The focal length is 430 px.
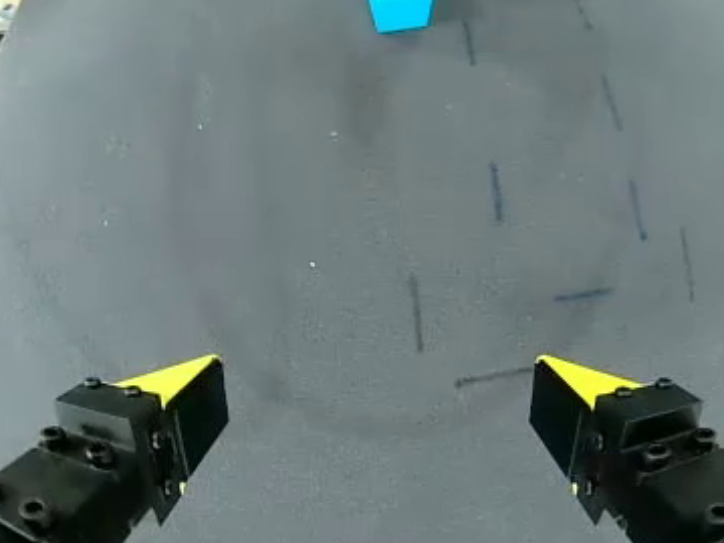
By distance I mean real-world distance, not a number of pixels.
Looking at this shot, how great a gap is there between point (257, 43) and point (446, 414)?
227 mm

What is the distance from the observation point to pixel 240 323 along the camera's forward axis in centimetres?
20.6

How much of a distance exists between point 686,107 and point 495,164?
0.146 m

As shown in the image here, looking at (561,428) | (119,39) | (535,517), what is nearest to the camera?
(561,428)

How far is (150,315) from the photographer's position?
0.687 ft

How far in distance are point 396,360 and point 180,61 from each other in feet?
0.692

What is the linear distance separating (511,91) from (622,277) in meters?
0.118

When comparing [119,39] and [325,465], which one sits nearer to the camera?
[325,465]

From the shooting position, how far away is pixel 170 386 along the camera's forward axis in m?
0.089

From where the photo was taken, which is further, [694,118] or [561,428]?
[694,118]

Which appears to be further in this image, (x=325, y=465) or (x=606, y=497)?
(x=325, y=465)

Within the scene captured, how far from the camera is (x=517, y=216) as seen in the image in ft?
0.660

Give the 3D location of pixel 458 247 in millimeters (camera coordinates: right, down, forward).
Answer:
(46, -11, 202)

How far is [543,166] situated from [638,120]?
7.5 centimetres

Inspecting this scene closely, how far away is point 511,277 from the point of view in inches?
7.84

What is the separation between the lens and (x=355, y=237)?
0.205 metres

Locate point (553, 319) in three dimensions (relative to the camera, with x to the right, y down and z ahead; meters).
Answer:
(0.094, 0.026, 0.196)

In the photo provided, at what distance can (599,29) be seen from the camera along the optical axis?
20.6 centimetres

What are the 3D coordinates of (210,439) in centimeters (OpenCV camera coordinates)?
(-4.0, 4.5, 10.2)

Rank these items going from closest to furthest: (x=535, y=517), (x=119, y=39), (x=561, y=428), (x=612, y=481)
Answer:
1. (x=612, y=481)
2. (x=561, y=428)
3. (x=535, y=517)
4. (x=119, y=39)

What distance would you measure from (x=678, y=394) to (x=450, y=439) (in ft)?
0.462

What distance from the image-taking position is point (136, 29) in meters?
0.226

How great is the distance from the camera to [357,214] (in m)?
0.206
